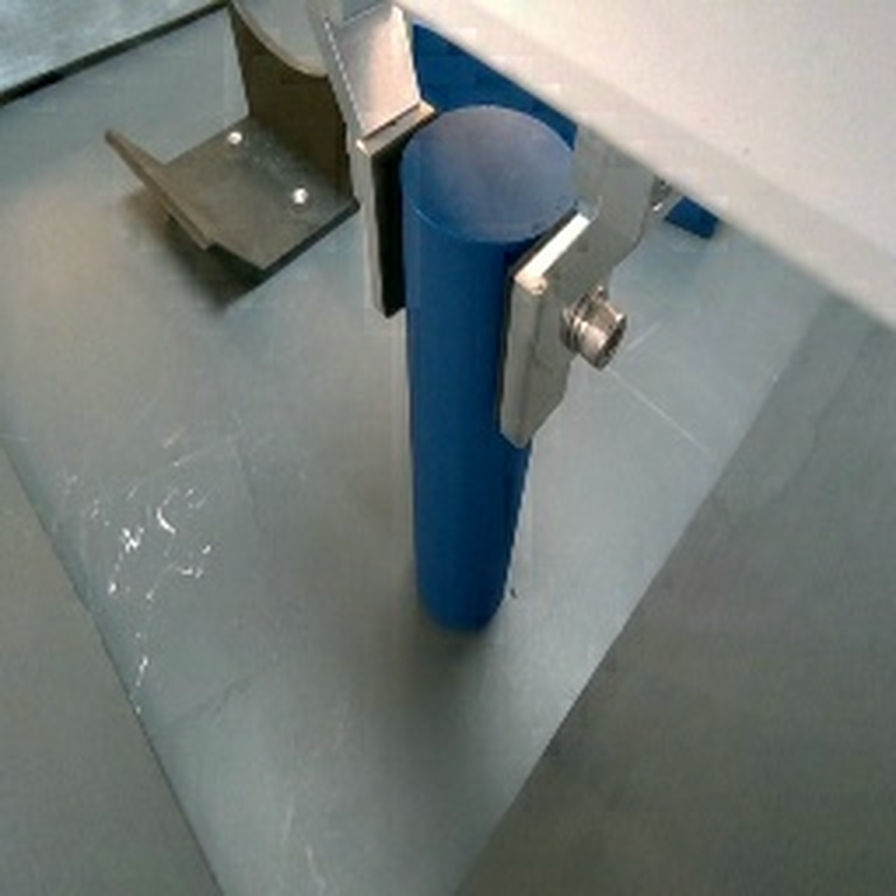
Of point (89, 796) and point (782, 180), point (782, 180) is higher.
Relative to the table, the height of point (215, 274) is 0.0 inches.
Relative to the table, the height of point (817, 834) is 3.1 inches.
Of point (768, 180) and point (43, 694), point (43, 694) is lower.
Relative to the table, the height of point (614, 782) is 1.3 inches.
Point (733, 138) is 7.3 inches above the table.
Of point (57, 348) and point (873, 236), point (57, 348) is lower.
